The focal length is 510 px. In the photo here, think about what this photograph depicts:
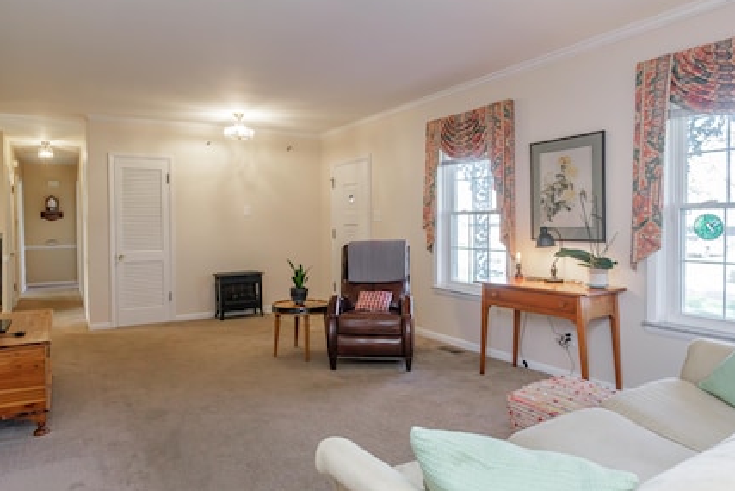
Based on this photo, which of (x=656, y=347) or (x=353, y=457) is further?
(x=656, y=347)

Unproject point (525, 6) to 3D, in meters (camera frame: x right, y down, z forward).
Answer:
(0.93, -1.42, 3.03)

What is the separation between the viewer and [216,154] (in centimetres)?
638

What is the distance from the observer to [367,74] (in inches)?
170

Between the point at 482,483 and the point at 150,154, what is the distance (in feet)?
19.3

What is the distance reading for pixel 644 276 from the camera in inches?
135

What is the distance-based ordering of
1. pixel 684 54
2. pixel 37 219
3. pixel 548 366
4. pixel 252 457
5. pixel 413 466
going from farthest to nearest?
1. pixel 37 219
2. pixel 548 366
3. pixel 684 54
4. pixel 252 457
5. pixel 413 466

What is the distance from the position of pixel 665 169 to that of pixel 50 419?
13.5 ft

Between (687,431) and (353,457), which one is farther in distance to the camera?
(687,431)

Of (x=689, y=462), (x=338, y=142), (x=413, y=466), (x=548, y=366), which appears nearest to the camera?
(x=689, y=462)

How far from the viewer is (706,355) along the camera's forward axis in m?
2.34

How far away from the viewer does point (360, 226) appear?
624 centimetres

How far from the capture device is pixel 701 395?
2.18m

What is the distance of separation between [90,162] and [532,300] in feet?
16.0

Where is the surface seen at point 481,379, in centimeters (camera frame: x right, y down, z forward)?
(84, 100, 389)

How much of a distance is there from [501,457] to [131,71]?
13.7 feet

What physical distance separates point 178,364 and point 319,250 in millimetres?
3141

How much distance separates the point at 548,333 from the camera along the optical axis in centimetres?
406

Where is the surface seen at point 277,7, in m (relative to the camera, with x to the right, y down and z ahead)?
(-0.53, -1.39, 2.96)

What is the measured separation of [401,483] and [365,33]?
9.82 ft

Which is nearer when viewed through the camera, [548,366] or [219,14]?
[219,14]

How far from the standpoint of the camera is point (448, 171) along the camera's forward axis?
5.06 meters

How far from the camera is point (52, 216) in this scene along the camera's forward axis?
32.1 feet
